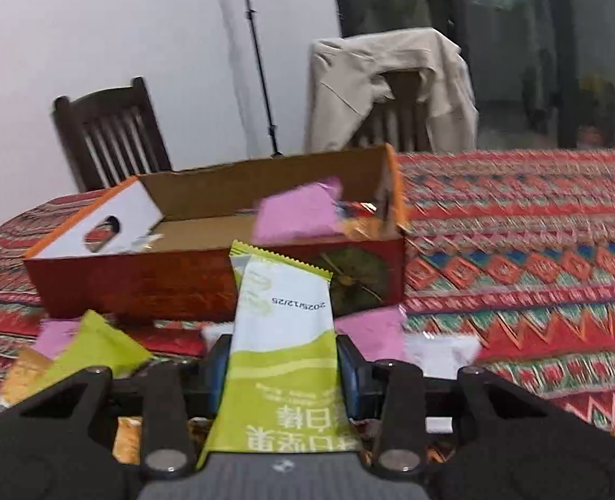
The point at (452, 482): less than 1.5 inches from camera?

No

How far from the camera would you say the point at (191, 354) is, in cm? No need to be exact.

27

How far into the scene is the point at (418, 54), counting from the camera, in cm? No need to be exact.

108

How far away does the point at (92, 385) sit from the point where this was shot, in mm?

75

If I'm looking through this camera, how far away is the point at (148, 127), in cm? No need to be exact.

114

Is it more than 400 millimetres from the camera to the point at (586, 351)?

No

